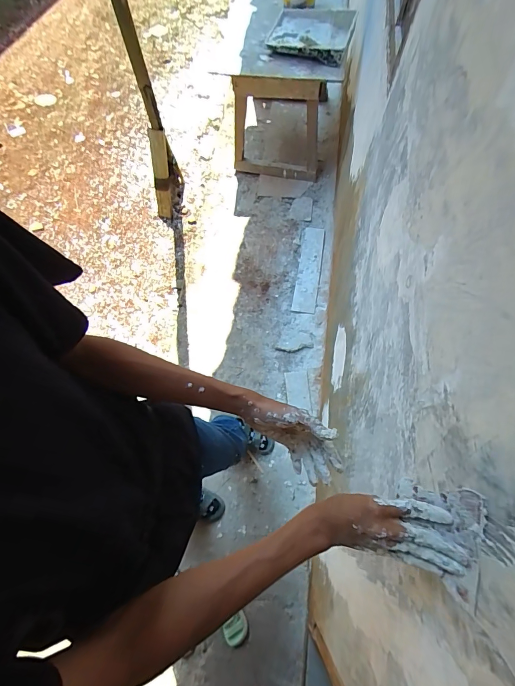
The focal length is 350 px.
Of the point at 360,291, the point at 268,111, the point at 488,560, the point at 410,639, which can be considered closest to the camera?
the point at 488,560

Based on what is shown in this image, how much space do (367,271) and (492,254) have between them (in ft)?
2.028

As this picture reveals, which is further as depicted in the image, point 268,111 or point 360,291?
point 268,111

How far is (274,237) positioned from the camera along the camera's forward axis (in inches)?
74.28

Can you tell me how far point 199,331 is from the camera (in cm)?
171.5

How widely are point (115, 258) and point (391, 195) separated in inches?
62.74

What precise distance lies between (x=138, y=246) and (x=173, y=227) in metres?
0.231

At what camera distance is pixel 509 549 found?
13.02 inches

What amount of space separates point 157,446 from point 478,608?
0.409 m

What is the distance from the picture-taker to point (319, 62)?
159.2cm

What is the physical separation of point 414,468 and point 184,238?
1.801 metres

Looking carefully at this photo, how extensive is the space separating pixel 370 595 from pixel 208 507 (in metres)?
0.840

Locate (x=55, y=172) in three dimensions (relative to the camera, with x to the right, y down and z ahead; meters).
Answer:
(-1.300, -1.097, 2.282)

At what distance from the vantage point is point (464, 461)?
1.379ft

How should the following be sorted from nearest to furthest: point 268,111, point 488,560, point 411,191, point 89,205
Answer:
point 488,560 → point 411,191 → point 89,205 → point 268,111

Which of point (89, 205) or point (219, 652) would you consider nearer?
point (219, 652)

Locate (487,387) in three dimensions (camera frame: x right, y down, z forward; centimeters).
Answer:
(25.8, 5.0, 39.8)

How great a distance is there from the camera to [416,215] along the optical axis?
0.685 metres

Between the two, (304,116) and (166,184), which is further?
(304,116)

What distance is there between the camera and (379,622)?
608 mm

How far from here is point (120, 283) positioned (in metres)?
1.897

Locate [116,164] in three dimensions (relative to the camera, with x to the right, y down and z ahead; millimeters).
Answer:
(-915, -1156, 2303)

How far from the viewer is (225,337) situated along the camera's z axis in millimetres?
1695
